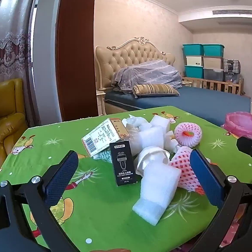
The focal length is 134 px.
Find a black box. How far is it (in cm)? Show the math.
Location: (122, 163)
Opposite edges: (112, 165), (133, 161)
Apparent span = sqrt((133 - 112)^2 + (165 - 161)^2) = 21 px
Physical span ≈ 3.9 cm
Distance = focal length * physical span / apparent span = 134 * 3.9 / 21 = 24.9 cm
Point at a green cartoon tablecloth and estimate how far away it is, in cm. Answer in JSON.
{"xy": [94, 219], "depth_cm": 16.5}
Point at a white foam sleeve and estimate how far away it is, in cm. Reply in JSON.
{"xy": [157, 189], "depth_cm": 17.8}
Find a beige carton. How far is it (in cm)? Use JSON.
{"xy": [103, 136], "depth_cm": 28.0}
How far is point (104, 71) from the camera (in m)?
2.063
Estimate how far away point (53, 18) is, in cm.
108.5
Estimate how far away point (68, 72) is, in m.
0.768
